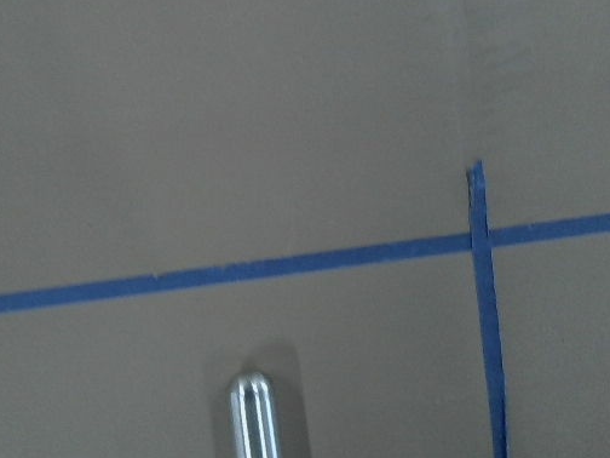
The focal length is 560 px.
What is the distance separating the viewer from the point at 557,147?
0.965 feet

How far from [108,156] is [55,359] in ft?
0.351

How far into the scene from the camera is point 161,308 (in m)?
0.284

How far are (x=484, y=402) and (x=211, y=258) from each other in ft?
0.531

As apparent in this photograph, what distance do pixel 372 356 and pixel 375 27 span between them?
0.167m

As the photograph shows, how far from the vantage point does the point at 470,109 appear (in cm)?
29.1

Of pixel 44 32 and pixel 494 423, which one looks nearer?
pixel 44 32

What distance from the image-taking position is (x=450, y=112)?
29.0cm

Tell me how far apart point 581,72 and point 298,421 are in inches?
9.05

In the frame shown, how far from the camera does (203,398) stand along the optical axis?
0.942 feet

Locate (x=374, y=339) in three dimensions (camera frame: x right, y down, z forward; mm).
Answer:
(36, 58, 292)

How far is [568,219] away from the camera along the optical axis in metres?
0.296

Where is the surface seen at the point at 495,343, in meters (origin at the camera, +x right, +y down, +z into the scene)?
(0.099, 0.060, 0.296)

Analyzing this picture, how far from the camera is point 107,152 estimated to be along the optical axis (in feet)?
0.920

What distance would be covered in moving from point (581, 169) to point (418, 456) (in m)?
0.171

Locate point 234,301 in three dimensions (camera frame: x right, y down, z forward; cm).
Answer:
(-3.6, 3.7, 28.7)

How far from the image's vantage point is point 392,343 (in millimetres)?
292

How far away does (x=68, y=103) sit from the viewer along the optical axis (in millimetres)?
279
